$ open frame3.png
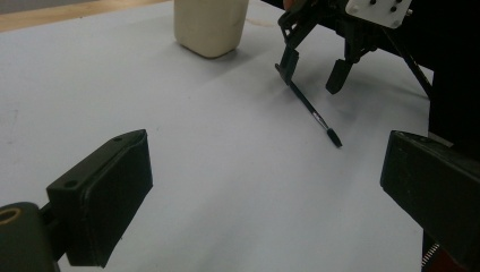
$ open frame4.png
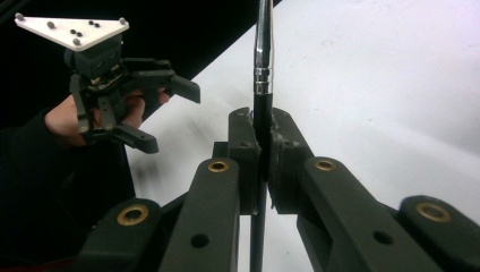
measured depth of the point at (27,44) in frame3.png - 29.2 cm
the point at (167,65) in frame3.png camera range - 32.0 cm
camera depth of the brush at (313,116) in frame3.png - 30.3 cm
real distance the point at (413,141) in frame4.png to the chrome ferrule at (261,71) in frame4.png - 16.5 cm
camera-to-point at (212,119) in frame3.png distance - 26.3 cm
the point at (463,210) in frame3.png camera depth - 6.5 cm
